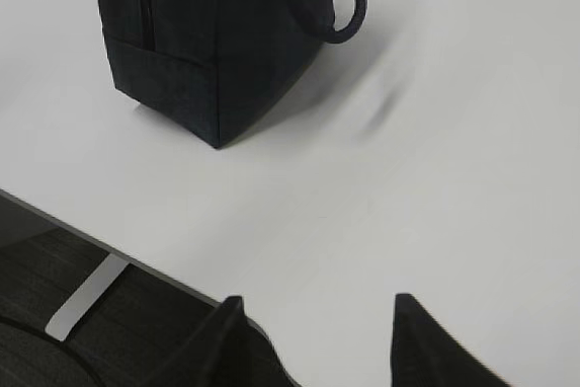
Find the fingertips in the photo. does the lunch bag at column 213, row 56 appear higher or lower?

higher

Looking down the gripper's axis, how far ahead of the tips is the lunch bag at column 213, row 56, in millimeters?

301 mm

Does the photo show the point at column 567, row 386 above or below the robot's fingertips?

below

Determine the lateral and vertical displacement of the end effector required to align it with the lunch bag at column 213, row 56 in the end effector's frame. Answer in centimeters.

7.3 cm to the left, 3.3 cm up

